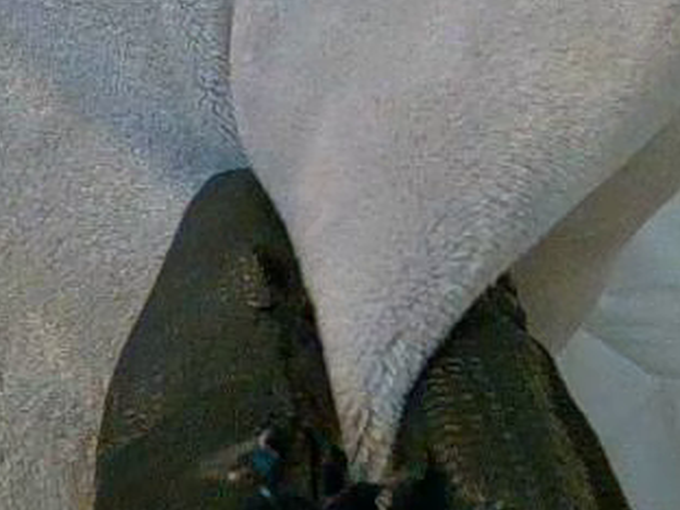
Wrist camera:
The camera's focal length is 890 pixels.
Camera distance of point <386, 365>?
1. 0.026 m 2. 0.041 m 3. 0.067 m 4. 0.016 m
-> 3. 0.067 m
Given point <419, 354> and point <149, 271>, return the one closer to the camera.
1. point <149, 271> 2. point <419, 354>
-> 2. point <419, 354>
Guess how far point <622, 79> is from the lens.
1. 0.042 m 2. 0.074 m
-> 2. 0.074 m
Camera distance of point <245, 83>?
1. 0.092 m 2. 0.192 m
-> 1. 0.092 m
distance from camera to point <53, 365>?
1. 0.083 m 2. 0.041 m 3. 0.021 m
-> 1. 0.083 m
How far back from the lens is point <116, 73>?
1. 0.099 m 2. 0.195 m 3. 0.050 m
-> 1. 0.099 m
